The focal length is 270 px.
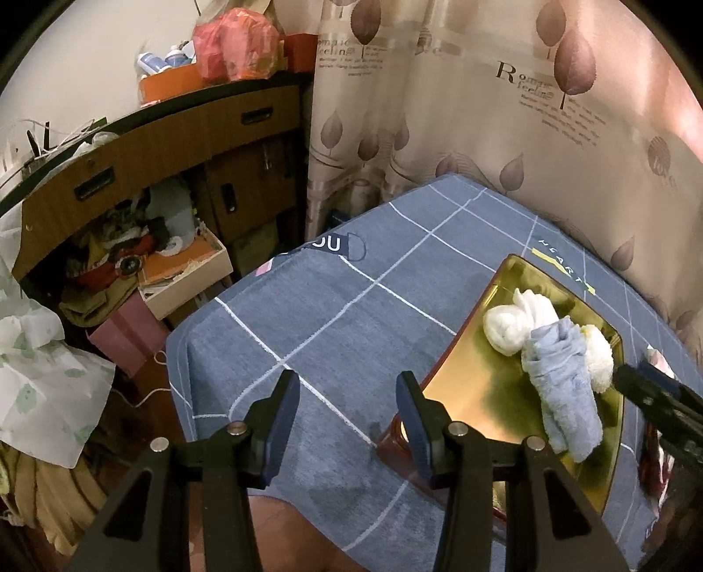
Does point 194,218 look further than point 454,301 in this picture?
Yes

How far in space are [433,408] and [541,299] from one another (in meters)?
0.216

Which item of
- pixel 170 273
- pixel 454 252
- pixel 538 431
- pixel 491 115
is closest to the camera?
pixel 538 431

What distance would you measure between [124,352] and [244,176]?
66.1 cm

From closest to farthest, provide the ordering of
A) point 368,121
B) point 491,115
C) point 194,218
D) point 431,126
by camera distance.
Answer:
point 491,115 < point 431,126 < point 368,121 < point 194,218

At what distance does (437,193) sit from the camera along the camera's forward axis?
0.409m

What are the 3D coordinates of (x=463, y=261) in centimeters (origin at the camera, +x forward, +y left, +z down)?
(30.5, -14.3, -5.1)

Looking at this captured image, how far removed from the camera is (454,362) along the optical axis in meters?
0.205

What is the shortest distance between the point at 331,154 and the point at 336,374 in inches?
20.87

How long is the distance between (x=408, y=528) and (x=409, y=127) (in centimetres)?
62.5

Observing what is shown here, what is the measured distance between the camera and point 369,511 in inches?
5.11

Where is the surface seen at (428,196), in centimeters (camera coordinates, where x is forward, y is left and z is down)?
(39.3, -13.0, -17.0)

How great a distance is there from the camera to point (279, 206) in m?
0.809

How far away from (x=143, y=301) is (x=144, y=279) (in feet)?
0.221

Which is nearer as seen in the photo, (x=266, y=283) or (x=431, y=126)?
(x=266, y=283)

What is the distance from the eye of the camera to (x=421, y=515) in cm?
12.7

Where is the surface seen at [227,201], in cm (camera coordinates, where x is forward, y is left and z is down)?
(65.9, 33.1, -28.3)

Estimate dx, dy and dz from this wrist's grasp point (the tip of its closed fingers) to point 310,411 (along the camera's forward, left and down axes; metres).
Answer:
(0.043, 0.025, 0.040)

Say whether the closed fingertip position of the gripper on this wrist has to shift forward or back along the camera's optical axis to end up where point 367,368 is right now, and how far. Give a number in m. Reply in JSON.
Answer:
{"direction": "forward", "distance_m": 0.072}

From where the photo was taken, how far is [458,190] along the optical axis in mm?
439

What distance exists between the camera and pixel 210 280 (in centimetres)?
71.1

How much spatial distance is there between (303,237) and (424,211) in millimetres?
649

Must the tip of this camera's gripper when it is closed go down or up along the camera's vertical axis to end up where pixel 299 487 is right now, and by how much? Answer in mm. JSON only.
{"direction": "down", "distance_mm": 81}

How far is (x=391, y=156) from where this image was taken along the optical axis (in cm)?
55.5

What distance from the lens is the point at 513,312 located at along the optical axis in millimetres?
204

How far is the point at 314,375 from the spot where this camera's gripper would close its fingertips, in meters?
0.070

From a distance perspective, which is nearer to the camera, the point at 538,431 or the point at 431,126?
the point at 538,431
